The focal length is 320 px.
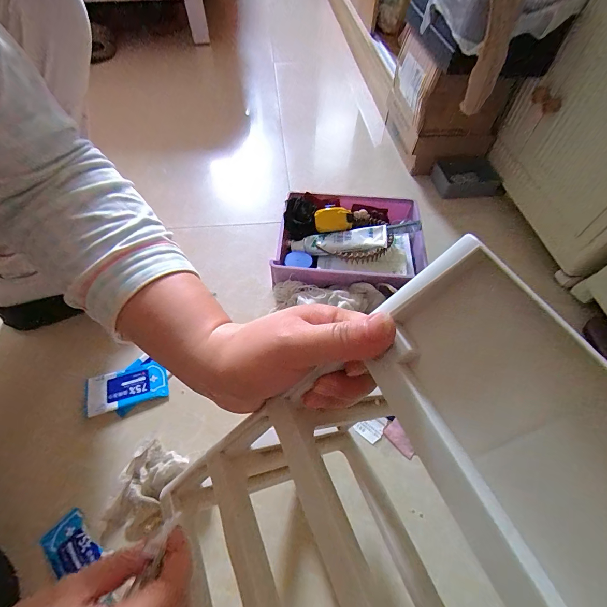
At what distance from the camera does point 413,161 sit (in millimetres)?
841

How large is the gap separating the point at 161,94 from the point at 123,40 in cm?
20.6

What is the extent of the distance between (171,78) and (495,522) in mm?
1691

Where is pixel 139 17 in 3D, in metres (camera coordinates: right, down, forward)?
(-0.607, -1.056, 1.194)

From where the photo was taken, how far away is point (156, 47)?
1.265m

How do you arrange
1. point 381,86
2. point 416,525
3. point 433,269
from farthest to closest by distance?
point 381,86 → point 416,525 → point 433,269

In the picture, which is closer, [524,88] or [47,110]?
[47,110]

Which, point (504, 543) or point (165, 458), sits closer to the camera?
point (504, 543)

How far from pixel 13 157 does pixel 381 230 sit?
0.467 meters

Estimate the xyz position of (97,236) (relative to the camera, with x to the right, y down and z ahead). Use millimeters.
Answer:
(-149, -48, 233)

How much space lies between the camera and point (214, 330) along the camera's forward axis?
0.208 m

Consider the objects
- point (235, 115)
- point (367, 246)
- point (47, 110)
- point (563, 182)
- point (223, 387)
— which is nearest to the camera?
point (223, 387)

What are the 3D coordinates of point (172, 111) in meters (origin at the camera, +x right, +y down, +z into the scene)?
(-0.562, -0.824, 1.390)

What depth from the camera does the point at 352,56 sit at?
1171 mm

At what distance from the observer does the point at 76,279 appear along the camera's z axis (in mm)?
236

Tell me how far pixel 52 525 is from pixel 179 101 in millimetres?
1505

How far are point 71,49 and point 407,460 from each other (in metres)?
0.571

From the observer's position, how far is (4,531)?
379 millimetres

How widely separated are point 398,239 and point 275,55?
1.601 metres

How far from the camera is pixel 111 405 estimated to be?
0.450 metres

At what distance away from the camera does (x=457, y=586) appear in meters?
0.361

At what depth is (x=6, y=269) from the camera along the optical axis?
435mm

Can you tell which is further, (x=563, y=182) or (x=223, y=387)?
(x=563, y=182)
